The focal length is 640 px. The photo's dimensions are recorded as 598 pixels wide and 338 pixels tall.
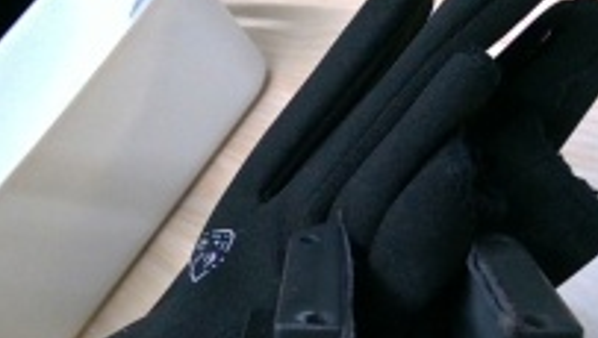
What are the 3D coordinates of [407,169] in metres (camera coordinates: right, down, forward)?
(0.017, 0.000, 0.098)

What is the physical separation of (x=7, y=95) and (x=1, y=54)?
30mm

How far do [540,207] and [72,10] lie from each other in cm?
48.6

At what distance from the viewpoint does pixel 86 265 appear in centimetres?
36.0

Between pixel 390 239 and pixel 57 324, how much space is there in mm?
313

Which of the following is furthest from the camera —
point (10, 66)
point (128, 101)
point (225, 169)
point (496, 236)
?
point (10, 66)

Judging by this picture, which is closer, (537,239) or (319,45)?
(537,239)

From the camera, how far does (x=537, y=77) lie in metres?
0.11

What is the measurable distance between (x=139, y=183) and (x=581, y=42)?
0.30 metres

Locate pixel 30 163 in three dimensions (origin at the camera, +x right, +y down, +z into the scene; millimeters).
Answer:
(-131, -2, 323)

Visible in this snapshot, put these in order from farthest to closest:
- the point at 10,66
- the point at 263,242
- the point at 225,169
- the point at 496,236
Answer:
the point at 10,66 > the point at 225,169 > the point at 263,242 > the point at 496,236

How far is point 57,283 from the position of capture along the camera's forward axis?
350 millimetres

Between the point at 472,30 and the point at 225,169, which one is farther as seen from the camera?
the point at 225,169

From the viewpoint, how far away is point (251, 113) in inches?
16.22

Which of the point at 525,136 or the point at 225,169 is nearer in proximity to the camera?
the point at 525,136

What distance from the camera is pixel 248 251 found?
12.1 cm

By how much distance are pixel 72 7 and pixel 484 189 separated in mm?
482

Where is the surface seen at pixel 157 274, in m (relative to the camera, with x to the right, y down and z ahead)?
(-0.080, 0.061, 0.365)

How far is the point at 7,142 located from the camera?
0.51m

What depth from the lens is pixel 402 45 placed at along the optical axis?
12.4cm

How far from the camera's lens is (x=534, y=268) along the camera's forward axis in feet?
0.28

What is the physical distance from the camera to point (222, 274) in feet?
0.41
